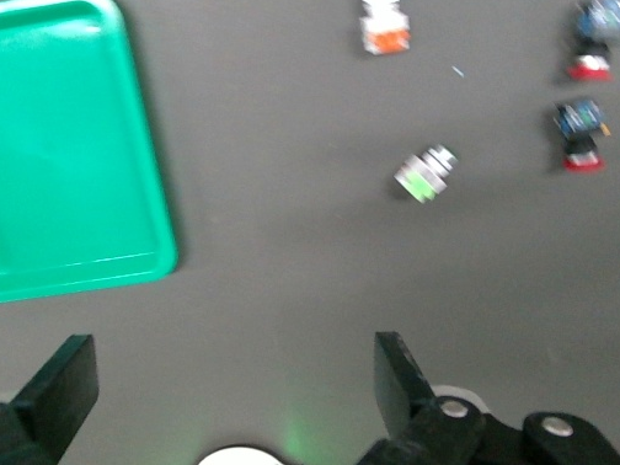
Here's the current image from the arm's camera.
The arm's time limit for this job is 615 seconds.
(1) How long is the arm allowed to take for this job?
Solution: It is allowed 615 seconds.
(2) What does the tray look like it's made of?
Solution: It looks like shiny plastic.
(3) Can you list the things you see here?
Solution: Green tray, several small colourful objects, black gripper parts, grey surface
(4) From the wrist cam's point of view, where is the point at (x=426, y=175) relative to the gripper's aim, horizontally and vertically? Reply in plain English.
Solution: 18.6 cm right and 4.1 cm up to line up with the point at (x=426, y=175).
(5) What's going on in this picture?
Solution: A gripper is held above a grey surface with a tray and a few small, blurry, colourful objects scattered on it.
